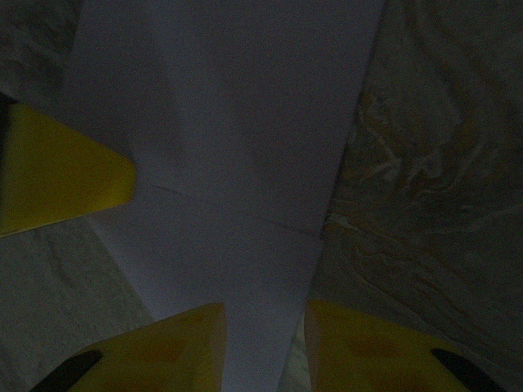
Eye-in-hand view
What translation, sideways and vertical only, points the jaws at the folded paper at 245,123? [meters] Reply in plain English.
Needs 0.01 m left and 0.04 m up to point at the folded paper at 245,123.
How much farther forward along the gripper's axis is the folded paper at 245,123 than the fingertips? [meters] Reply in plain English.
0.05 m ahead.
